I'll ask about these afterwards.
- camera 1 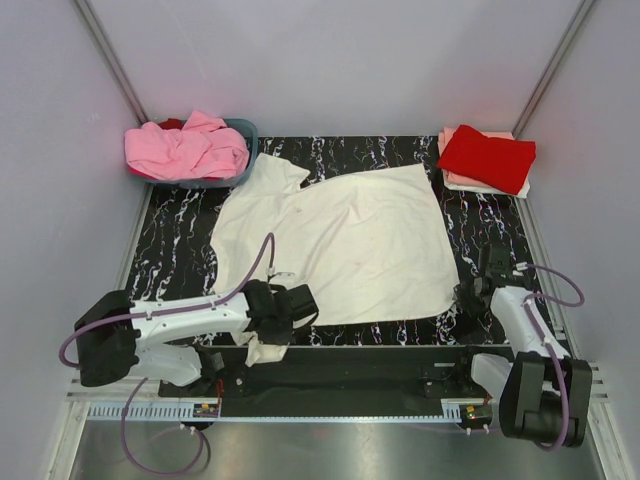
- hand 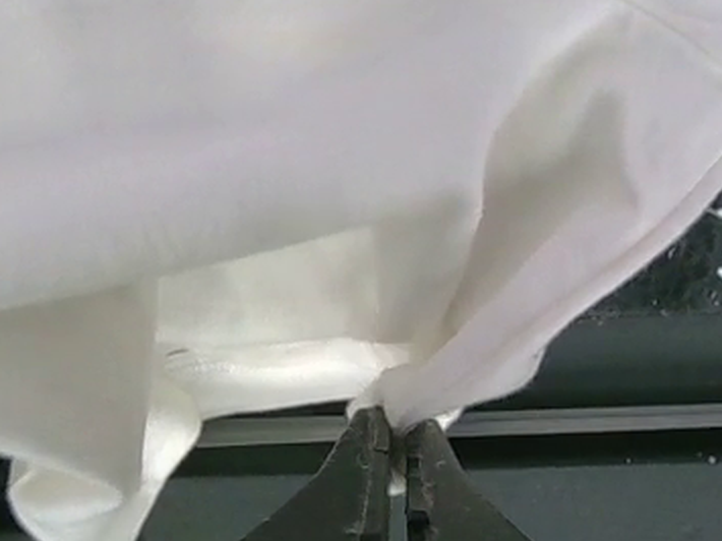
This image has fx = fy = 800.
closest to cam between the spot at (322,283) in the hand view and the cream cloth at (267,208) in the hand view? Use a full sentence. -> Between the cream cloth at (267,208) in the hand view and the spot at (322,283) in the hand view, the nearer to the camera turns out to be the cream cloth at (267,208) in the hand view.
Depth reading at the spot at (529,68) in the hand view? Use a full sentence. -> The estimated depth of the spot at (529,68) in the hand view from the camera is 5.4 in.
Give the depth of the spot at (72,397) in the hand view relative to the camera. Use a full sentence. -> The camera's distance to the spot at (72,397) in the hand view comes out to 5.4 in.
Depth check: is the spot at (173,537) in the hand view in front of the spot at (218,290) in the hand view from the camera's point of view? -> No
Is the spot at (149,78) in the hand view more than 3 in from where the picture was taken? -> Yes
